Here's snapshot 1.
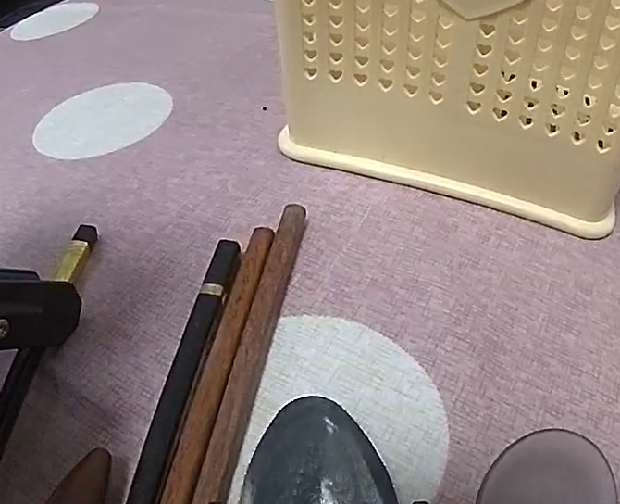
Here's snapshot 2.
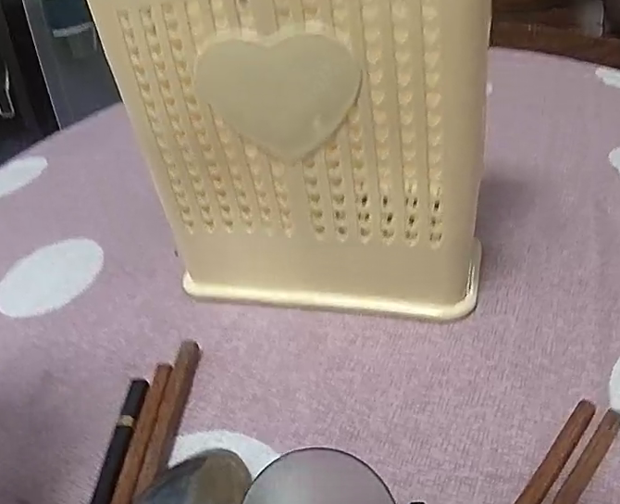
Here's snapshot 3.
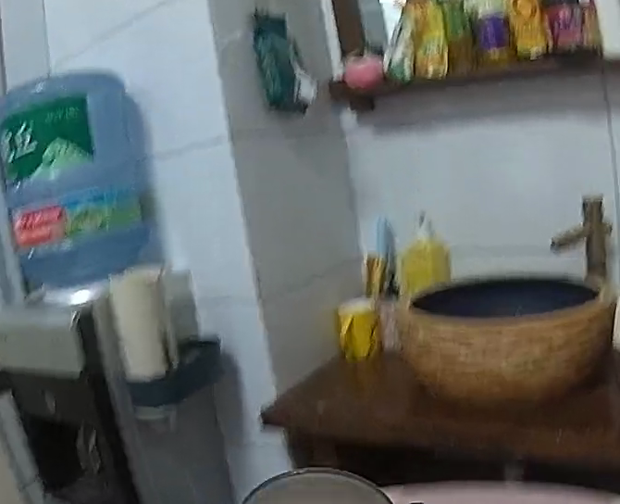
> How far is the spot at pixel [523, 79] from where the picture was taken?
1077mm
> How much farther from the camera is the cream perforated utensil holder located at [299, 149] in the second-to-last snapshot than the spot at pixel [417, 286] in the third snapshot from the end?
28mm
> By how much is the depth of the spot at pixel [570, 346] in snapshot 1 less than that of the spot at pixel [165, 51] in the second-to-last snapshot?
32mm
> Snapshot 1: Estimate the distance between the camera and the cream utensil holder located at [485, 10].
154mm
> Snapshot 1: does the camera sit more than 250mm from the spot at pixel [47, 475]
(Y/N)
N
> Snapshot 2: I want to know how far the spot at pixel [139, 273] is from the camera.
286mm
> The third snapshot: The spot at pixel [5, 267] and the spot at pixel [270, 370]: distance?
630mm
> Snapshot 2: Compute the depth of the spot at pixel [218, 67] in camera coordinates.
187mm
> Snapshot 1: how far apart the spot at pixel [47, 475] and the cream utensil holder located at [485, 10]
177mm
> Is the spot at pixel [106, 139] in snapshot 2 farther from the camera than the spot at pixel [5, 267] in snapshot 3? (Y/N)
N
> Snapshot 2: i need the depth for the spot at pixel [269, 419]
197mm
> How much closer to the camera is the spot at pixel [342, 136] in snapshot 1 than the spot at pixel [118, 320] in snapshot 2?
48mm
